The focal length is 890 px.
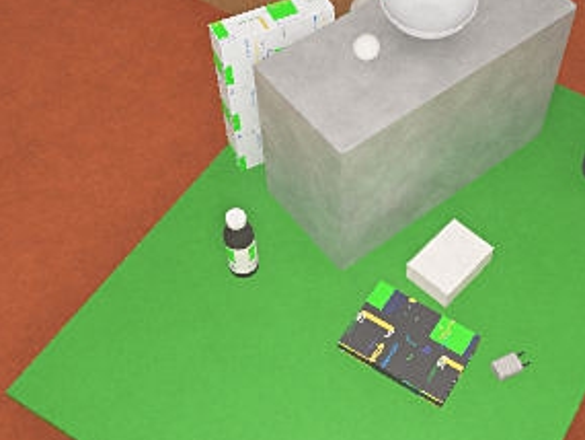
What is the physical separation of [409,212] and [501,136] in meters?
0.216

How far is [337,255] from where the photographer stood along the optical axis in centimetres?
146.9

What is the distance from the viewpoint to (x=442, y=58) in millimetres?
1317

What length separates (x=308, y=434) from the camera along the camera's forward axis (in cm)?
134.8

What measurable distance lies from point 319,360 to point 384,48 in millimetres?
498

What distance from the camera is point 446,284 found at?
4.672 ft

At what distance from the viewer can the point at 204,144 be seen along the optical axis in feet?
9.255

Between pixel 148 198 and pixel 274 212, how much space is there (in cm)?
121.7

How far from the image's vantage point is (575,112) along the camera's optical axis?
65.51 inches

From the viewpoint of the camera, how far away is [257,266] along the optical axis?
1503 mm

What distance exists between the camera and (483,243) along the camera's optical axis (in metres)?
1.462

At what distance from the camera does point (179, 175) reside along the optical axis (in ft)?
9.054

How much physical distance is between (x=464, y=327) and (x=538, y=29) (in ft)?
1.588

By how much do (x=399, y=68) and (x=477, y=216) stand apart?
363mm

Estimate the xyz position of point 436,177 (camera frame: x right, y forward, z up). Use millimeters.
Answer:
(242, 1476, 71)

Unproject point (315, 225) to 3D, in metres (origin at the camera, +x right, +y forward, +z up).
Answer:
(0.039, 1.480, -0.008)

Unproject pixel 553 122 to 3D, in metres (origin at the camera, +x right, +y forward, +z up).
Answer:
(0.498, 1.653, 0.187)
